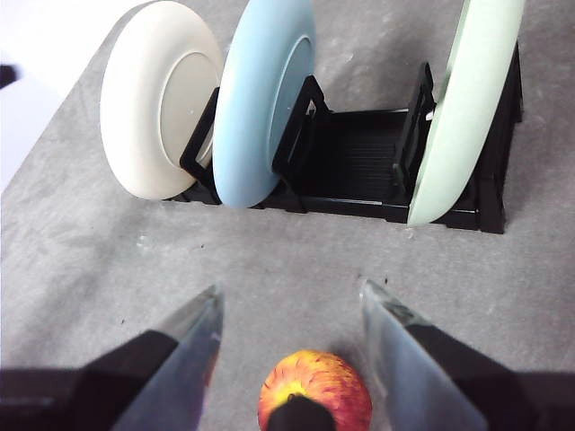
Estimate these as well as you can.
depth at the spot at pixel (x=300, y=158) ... 40 centimetres.
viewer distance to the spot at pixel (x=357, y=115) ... 41 centimetres.
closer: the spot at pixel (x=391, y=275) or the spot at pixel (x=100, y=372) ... The spot at pixel (x=100, y=372).
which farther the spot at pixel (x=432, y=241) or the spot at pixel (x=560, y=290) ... The spot at pixel (x=432, y=241).
